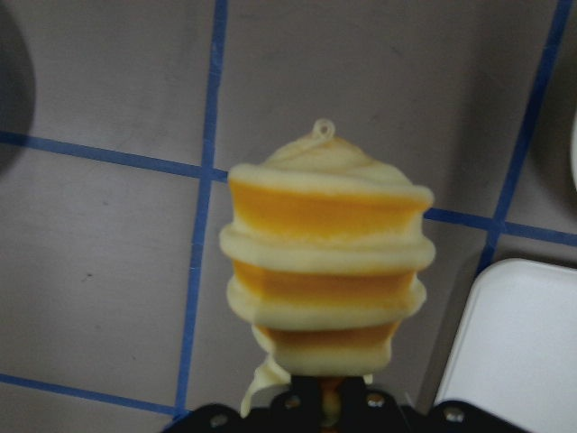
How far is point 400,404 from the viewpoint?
0.382 ft

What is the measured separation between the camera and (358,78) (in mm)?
313

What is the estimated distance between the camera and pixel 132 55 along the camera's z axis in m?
0.317

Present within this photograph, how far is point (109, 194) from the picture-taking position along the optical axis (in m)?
0.350

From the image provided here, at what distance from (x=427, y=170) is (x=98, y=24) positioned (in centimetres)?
27.4

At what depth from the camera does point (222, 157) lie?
0.336 meters

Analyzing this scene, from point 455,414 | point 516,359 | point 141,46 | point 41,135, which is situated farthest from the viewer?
point 516,359

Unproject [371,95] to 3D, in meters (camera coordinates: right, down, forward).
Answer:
(0.061, -0.091, 0.316)

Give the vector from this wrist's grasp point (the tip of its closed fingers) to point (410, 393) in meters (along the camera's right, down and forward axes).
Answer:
(0.100, 0.106, 0.228)

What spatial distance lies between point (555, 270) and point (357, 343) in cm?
30.0

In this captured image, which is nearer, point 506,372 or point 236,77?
point 236,77

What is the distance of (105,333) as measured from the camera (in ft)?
1.274

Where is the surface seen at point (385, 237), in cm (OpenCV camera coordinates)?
(2.6, 0.6, 11.6)

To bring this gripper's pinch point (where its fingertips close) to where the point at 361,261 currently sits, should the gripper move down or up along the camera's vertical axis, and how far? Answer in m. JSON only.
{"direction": "up", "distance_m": 0.046}

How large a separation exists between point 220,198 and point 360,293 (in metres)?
0.247

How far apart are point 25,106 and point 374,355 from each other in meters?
0.342

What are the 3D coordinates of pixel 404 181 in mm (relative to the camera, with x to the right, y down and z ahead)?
(33, -10, 122)

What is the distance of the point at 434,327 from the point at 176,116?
0.281 metres

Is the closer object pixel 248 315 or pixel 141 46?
pixel 248 315

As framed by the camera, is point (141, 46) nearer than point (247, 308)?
No

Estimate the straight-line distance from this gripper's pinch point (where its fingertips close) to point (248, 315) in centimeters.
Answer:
6.0

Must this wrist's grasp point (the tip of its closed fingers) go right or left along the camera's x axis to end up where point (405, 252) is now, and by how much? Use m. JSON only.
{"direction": "right", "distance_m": 0.020}

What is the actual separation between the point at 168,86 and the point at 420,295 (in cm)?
26.7

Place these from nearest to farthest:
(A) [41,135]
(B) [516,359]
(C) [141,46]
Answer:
(C) [141,46], (A) [41,135], (B) [516,359]

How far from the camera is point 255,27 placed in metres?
0.307

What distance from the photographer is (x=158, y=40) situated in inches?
12.33

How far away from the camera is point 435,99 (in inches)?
12.38
